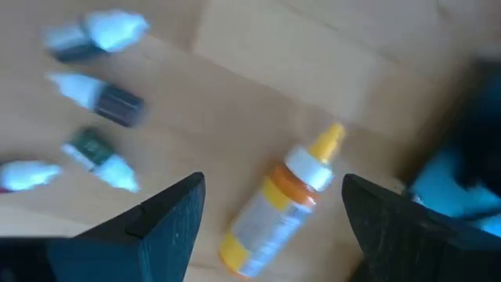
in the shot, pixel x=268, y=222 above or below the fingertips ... below
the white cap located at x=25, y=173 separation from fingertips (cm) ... 15.5
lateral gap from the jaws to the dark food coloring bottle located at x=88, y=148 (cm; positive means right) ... -10.6
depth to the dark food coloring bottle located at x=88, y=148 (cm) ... 14.8
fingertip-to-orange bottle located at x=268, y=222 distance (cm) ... 5.6
